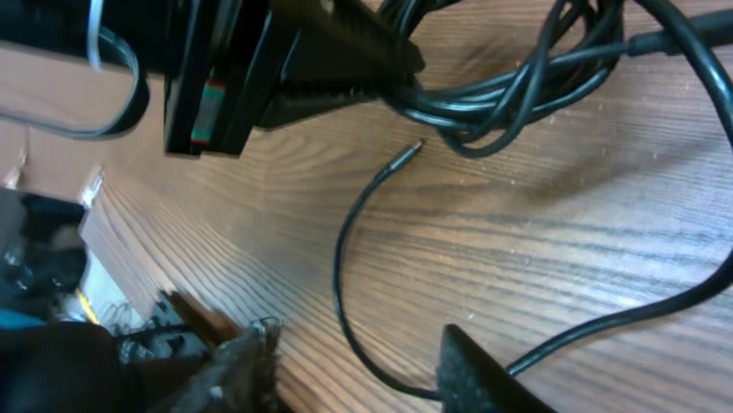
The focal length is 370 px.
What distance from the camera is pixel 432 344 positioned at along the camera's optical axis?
22.7 centimetres

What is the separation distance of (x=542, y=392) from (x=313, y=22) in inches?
7.78

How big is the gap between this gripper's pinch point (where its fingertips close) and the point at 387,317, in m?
0.16

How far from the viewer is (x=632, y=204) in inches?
7.19

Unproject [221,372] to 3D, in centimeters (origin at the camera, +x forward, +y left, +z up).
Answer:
(6.7, 2.6, -3.0)

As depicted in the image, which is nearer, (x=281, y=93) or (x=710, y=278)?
(x=281, y=93)

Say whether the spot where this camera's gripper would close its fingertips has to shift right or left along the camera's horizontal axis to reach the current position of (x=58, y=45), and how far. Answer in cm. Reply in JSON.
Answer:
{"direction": "left", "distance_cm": 8.3}

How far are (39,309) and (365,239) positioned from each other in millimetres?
3531

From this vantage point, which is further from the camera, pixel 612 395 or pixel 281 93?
pixel 612 395

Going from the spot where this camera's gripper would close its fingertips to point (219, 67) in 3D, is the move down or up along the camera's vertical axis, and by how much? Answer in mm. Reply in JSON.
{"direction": "up", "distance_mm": 77}

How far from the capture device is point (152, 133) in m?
0.58

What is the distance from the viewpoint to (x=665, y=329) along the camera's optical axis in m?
0.16

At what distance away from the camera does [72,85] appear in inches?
24.50

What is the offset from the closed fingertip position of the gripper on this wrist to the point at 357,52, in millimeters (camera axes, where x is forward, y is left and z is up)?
(34, 2, 88)

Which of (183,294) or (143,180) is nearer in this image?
(183,294)

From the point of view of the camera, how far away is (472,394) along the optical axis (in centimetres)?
6.8

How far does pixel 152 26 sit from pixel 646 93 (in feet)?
0.73

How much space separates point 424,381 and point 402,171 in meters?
0.14

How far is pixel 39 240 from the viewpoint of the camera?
2840 millimetres

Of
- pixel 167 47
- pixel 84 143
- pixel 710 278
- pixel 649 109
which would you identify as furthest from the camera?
pixel 84 143

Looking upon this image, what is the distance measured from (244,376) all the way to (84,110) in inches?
30.13

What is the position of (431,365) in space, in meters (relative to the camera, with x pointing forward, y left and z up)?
(0.224, -0.041, -0.097)

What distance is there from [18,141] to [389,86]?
2.346 feet

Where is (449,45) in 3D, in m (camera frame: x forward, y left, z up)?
(0.275, -0.064, 0.118)

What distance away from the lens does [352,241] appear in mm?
285

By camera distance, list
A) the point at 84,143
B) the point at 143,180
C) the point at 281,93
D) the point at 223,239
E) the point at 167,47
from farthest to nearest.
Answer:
the point at 84,143 > the point at 143,180 > the point at 223,239 > the point at 281,93 > the point at 167,47

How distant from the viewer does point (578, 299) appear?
187mm
